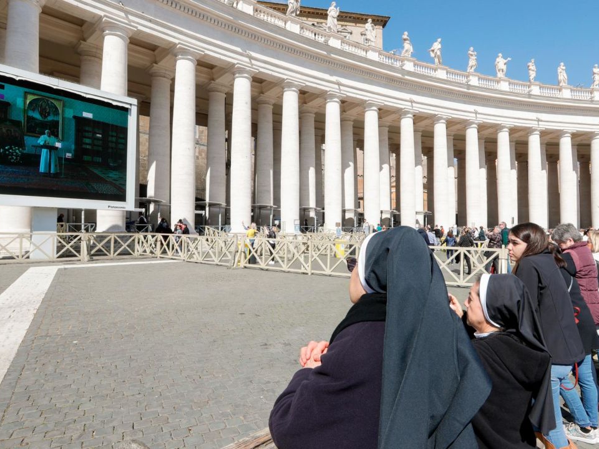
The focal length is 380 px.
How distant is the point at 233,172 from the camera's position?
72.9ft

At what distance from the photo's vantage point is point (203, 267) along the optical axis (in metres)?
14.2

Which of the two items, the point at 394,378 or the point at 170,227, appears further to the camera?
the point at 170,227

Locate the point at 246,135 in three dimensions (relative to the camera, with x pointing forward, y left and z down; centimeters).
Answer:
(2226, 298, -509)

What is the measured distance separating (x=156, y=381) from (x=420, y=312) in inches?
152

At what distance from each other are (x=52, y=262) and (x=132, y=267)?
3.69 meters

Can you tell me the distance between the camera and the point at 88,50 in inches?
826

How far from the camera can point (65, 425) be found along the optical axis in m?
3.44

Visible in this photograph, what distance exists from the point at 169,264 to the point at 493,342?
46.4 feet

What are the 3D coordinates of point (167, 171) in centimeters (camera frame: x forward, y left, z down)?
(2245, 739, -298)

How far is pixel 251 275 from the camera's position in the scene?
12329mm

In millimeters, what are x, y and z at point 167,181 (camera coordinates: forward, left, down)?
(22421, 7381, -2449)

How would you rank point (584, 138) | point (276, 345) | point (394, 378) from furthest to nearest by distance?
point (584, 138), point (276, 345), point (394, 378)

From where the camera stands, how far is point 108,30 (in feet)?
59.5

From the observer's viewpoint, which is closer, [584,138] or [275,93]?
[275,93]

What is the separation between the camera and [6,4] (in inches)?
714

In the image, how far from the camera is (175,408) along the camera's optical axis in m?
3.69

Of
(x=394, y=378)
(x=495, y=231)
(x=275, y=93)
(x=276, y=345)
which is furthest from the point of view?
(x=275, y=93)

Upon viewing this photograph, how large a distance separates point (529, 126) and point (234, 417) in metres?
35.8

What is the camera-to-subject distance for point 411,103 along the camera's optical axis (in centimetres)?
2827

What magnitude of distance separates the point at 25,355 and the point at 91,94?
13.1m

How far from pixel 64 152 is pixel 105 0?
7892mm

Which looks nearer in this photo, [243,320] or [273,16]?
[243,320]
